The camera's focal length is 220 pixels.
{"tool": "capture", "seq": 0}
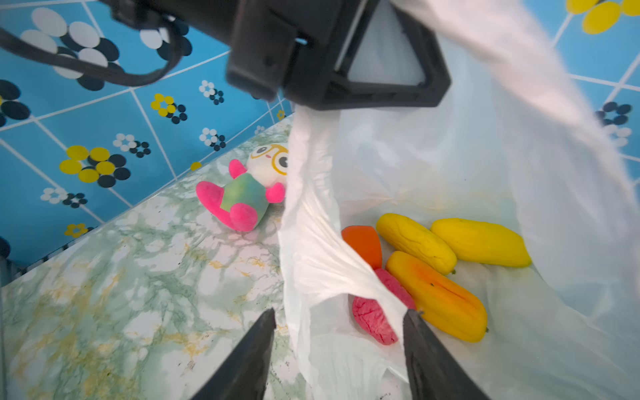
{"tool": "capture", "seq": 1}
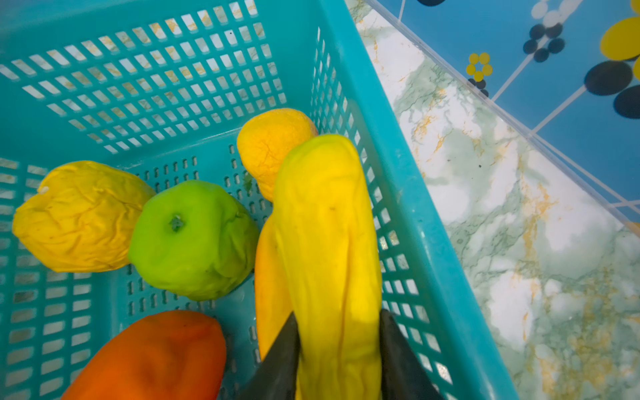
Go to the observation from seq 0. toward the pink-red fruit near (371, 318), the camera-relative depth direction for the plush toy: closer
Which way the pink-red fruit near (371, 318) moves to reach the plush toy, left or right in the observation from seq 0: left.
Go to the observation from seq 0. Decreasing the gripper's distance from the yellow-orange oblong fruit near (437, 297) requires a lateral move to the right.
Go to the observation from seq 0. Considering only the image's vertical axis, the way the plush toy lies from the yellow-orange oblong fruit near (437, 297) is up.
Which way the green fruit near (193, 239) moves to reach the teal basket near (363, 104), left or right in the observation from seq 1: right.
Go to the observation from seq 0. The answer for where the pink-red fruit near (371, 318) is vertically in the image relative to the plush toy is down.
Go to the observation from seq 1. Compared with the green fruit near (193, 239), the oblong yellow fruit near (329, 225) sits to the right in the photo.
